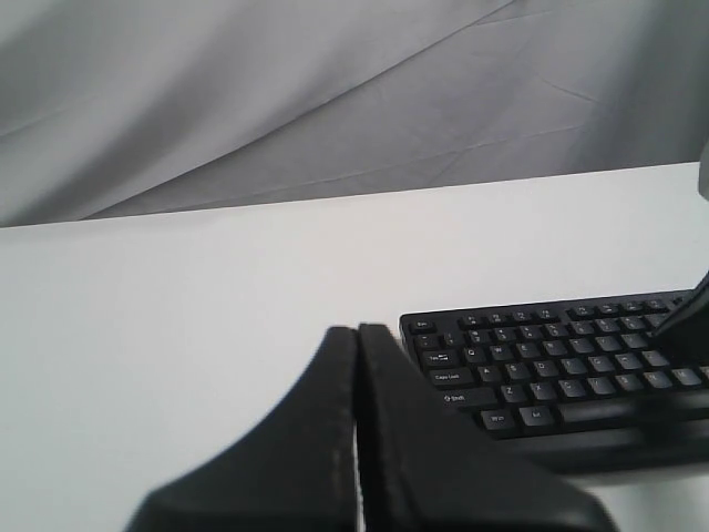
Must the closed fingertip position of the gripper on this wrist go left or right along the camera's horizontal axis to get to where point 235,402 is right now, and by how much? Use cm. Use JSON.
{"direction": "left", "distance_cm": 8.2}

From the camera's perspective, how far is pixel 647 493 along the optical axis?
1.013 ft

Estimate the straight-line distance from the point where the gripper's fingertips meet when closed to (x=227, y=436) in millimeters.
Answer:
263

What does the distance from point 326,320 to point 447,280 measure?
0.398ft

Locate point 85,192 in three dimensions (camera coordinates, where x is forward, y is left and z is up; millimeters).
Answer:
(901, 437, 80)

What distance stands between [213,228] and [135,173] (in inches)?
15.89

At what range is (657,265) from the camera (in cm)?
50.1

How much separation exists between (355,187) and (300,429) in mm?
959

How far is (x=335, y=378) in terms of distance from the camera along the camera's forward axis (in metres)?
0.091

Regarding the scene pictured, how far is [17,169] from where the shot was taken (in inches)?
32.90

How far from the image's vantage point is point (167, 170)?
928mm

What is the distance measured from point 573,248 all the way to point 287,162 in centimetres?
56.9

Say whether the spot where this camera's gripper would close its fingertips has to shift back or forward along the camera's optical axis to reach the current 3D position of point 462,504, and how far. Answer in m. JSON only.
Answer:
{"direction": "back", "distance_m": 0.065}

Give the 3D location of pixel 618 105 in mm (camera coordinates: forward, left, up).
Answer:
(1000, -484, 246)

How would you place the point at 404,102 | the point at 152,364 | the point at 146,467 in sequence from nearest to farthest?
the point at 146,467 → the point at 152,364 → the point at 404,102

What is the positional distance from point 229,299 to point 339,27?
1.779 feet

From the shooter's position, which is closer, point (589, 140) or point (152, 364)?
point (152, 364)

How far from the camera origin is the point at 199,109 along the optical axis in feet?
2.886

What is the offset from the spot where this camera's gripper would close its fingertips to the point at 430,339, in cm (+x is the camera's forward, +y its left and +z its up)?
(26.3, -5.3, -3.7)

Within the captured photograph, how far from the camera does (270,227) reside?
0.585 m

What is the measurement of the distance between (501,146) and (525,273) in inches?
23.22

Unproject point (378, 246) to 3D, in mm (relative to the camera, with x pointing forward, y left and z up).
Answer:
(544, -26, -5)

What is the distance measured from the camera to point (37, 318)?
47.0cm

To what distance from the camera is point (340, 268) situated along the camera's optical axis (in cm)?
51.6

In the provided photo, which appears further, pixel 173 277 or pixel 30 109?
pixel 30 109

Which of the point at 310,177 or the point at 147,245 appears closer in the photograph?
the point at 147,245

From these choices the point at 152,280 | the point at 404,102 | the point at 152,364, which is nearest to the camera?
the point at 152,364
